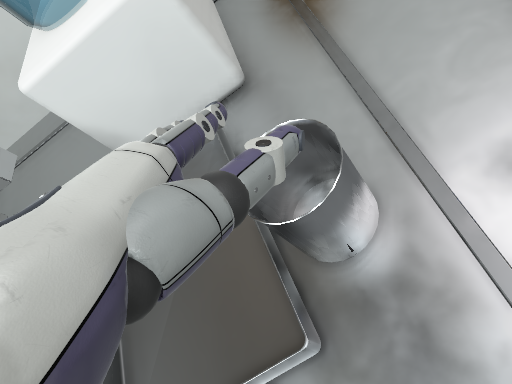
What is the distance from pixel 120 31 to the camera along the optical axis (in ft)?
1.530

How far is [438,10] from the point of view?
44.3cm

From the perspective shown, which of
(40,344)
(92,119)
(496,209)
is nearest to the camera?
(40,344)

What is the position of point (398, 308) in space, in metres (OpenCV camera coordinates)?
(0.128, 0.105, 0.321)

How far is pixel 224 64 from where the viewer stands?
0.541 metres

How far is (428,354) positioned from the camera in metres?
0.294

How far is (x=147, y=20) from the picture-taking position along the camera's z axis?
0.464 m

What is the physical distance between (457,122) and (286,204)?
0.646 ft

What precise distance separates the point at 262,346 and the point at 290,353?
0.108ft

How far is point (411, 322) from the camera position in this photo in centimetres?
31.1

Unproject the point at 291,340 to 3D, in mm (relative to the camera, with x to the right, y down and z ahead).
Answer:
(35, 148, 357)

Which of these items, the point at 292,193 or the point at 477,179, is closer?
the point at 477,179

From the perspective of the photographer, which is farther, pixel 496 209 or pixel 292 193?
pixel 292 193

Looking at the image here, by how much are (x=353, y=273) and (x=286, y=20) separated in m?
0.448

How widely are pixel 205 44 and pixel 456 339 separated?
1.511 feet

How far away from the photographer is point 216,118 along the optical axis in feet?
0.653

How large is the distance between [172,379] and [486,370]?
315 millimetres

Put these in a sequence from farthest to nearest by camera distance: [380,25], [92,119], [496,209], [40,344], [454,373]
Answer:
[92,119]
[380,25]
[496,209]
[454,373]
[40,344]

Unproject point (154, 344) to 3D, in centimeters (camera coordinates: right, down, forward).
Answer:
(-12.7, 19.1, 44.6)

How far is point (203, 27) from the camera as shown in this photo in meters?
0.498

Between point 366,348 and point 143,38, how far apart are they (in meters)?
0.457

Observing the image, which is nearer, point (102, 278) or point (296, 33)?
point (102, 278)

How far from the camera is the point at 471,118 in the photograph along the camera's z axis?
1.186 ft
